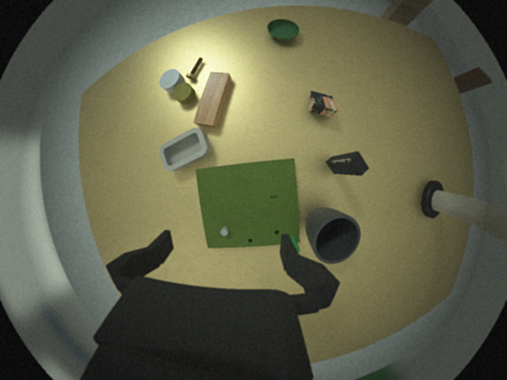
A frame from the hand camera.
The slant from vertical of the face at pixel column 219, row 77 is 90°.
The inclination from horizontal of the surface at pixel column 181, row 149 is 1°.
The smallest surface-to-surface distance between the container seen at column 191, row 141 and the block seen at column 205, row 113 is 9 millimetres.
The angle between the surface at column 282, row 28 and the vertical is 88°.
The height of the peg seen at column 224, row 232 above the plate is 11 millimetres.
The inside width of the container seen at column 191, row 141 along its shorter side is 33 millimetres.
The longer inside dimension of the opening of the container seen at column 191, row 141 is 70 millimetres.
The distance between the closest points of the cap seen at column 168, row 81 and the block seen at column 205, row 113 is 57 millimetres.
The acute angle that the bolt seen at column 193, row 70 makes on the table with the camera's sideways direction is 67°.
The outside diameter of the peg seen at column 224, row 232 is 12 millimetres.
